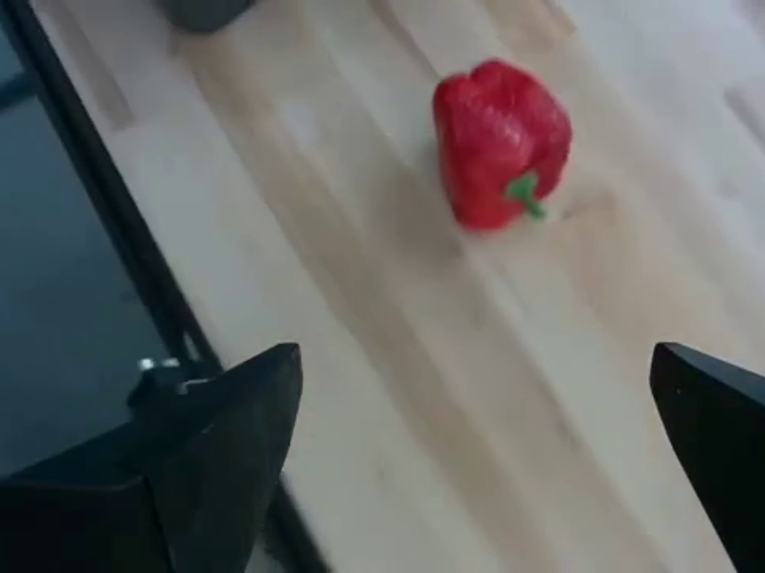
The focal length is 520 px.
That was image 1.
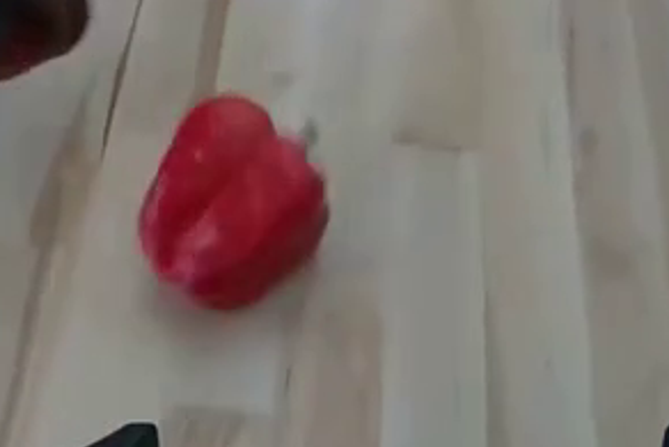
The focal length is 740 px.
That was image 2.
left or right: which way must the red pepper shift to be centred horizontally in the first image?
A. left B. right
A
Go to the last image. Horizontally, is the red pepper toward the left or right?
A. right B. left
B
